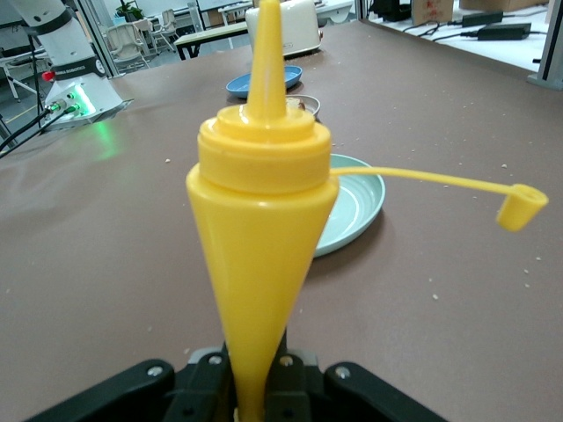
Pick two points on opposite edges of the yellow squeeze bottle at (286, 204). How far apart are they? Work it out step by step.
Actual size ≈ 3.5 cm
Edges: (197, 225), (337, 193)
Apparent size = √((337 - 197)² + (225 - 193)²) = 144 px
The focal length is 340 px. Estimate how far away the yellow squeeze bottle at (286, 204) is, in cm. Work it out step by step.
Depth = focal length · actual size / apparent size = 340 · 3.5 / 144 = 8.3 cm
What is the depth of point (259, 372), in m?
0.112
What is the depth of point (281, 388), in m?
0.099
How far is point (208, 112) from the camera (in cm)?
80.4
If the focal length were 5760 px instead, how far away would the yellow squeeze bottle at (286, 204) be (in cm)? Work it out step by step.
Depth = focal length · actual size / apparent size = 5760 · 3.5 / 144 = 140.0 cm
